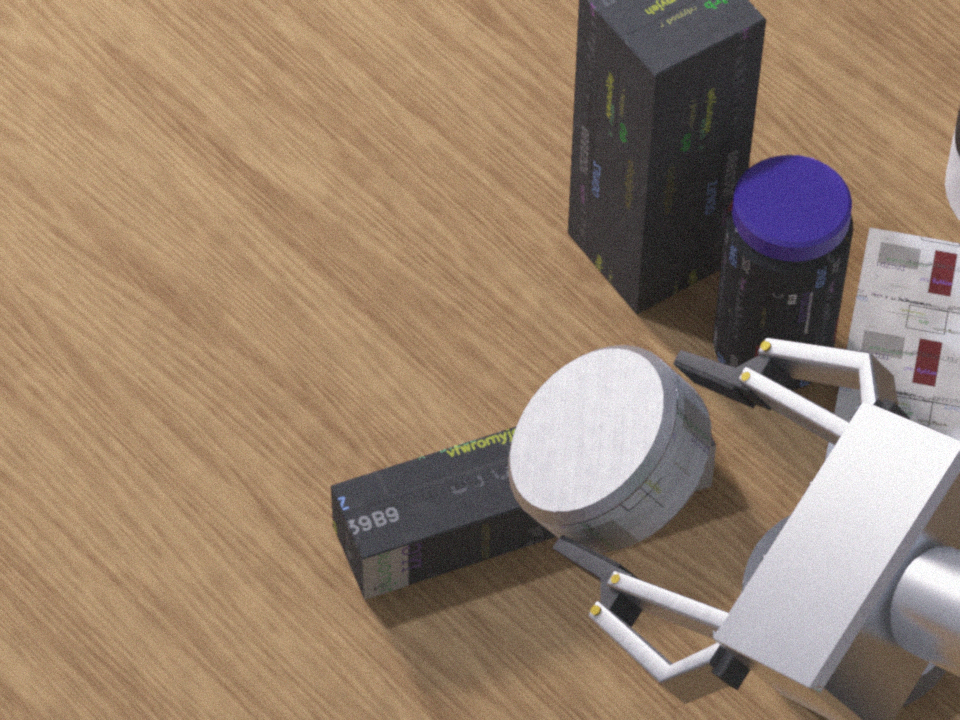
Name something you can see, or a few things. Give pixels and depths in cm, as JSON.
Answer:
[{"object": "jar", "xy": [783, 259], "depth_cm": 159.2}, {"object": "can", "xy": [610, 449], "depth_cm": 135.3}]

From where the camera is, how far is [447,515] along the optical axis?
62.82 inches

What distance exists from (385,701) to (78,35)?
45.7 cm

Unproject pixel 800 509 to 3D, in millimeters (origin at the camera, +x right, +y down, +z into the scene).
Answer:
(123, 58, 1263)

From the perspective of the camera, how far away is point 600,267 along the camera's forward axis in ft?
5.66

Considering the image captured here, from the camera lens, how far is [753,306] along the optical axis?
5.338 ft

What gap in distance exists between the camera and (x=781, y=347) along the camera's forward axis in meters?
1.33

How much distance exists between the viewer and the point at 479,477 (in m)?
1.61

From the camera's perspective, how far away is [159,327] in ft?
5.60

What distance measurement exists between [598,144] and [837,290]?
0.463 feet

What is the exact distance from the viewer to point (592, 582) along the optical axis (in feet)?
5.32

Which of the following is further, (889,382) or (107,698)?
(107,698)

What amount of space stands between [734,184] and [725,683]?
45.0 centimetres

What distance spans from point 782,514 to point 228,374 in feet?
0.96

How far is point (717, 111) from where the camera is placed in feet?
5.29

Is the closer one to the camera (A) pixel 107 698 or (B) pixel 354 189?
(A) pixel 107 698

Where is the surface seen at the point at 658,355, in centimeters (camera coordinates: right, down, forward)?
(9.2, -0.2, 169.9)

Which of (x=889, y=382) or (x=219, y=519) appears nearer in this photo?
(x=889, y=382)
